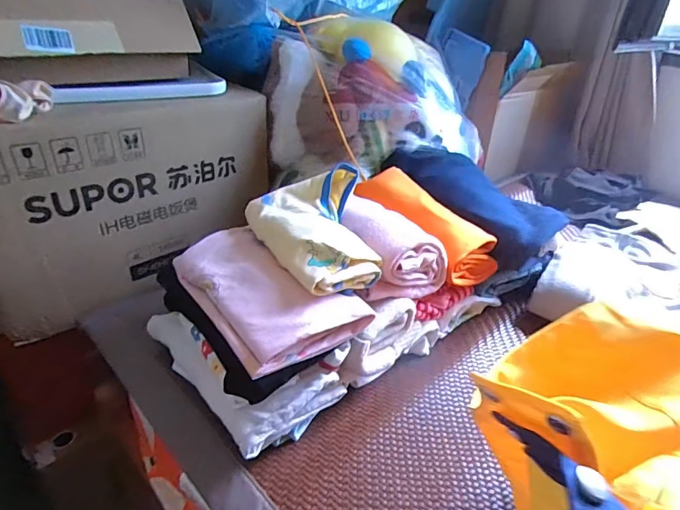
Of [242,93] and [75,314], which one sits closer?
[75,314]

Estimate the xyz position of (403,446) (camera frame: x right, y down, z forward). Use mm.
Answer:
(69, 207, 467)

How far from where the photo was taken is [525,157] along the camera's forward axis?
1.176 m

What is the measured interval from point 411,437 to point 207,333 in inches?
9.78

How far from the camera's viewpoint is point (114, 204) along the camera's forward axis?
23.74 inches

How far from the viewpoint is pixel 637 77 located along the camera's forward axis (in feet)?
3.562

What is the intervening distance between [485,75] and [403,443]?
92.0cm

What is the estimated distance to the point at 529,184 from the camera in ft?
3.537

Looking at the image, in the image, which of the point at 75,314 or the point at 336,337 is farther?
the point at 75,314

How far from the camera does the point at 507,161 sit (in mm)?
1148

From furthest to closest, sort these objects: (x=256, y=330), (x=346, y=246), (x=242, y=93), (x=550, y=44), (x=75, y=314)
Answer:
(x=550, y=44)
(x=242, y=93)
(x=75, y=314)
(x=346, y=246)
(x=256, y=330)

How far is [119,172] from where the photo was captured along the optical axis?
0.592 metres

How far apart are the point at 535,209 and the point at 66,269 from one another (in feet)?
2.270

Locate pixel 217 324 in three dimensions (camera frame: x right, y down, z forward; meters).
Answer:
(-0.118, 0.067, 0.424)

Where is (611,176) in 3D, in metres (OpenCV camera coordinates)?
(0.676, -0.196, 1.059)

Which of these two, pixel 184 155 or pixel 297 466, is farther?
pixel 184 155

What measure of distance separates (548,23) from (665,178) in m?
0.549

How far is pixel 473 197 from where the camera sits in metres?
0.655

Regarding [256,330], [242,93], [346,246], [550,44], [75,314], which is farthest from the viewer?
[550,44]

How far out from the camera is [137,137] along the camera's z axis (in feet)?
1.938

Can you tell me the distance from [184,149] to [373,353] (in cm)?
40.8

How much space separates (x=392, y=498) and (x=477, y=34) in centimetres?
137.4

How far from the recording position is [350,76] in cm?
71.5
